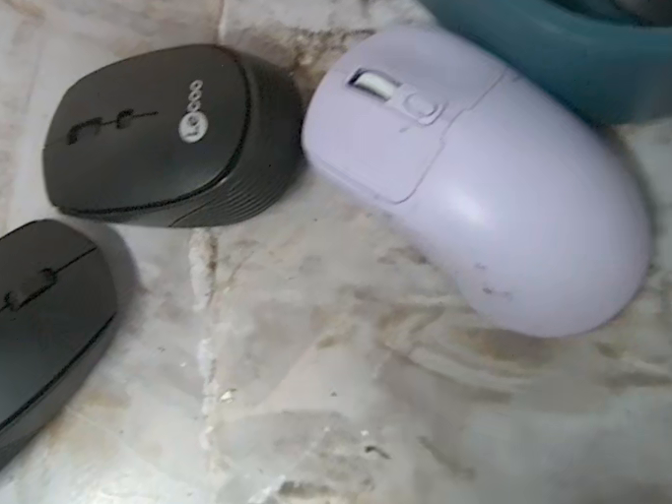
Q1. How wide is the topmost black mouse at (174, 138) from the gripper's point of view (m)? Leave out the unit.
A1. 0.058

Q2. What depth does the camera see the dark teal plastic bin at (m)? Leave out the unit.
A2. 0.176

Q3. Work out how far the dark teal plastic bin at (608, 89) is from the topmost black mouse at (174, 138). Answer in m. Leave out the unit.
A3. 0.128

Q4. What's the camera's distance to the topmost black mouse at (174, 138) (m)? Leave out the unit.
A4. 0.216

